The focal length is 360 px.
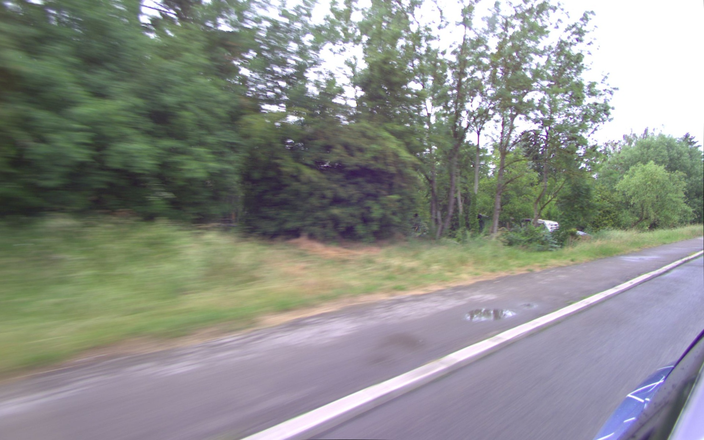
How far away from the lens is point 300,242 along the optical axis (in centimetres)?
975

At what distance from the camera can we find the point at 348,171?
10.6 m

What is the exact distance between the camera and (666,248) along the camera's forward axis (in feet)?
56.9

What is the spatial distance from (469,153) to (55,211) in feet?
81.1

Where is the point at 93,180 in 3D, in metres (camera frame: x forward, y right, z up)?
(6.98, -4.86, 0.65)

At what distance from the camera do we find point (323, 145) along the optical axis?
10032 mm

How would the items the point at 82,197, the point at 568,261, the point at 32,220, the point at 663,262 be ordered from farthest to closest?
the point at 663,262, the point at 568,261, the point at 82,197, the point at 32,220

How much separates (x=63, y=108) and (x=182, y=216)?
9.59 feet

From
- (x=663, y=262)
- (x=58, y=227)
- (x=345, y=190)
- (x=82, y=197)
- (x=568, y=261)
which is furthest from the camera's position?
(x=663, y=262)

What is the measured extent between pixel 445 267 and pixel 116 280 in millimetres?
6429

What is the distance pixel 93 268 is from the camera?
554 centimetres

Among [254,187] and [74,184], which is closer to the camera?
[74,184]

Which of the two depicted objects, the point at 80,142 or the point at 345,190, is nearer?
the point at 80,142

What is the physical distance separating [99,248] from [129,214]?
72.6 inches

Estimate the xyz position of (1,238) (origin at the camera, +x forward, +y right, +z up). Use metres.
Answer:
(5.97, -5.67, -0.36)

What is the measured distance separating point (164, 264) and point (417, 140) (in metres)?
8.22

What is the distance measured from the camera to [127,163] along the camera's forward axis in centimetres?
685

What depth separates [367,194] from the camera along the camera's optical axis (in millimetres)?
10692

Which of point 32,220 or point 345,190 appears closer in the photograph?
point 32,220

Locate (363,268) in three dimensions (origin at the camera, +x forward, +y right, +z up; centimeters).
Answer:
(795, 35, -111)

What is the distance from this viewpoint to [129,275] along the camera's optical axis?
5.71m

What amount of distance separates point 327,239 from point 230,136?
3.68 m

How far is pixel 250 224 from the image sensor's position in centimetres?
1027
